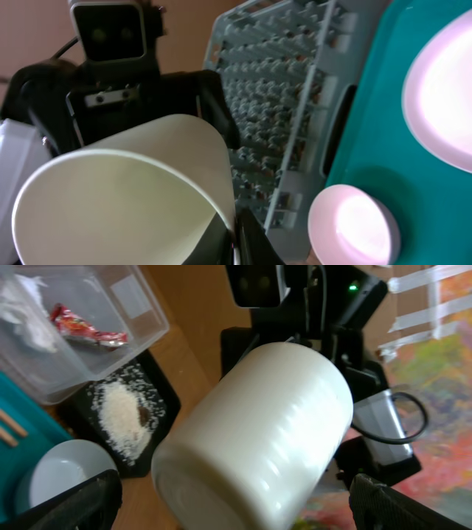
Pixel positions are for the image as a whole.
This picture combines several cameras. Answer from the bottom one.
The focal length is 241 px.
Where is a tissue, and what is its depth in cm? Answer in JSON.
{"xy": [21, 302], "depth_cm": 30.0}
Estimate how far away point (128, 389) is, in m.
0.514
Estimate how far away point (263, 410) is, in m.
0.104
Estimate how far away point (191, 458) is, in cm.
9.0
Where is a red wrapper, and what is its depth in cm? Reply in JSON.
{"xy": [84, 327], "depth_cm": 43.1}
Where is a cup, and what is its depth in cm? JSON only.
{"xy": [254, 427], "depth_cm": 9.9}
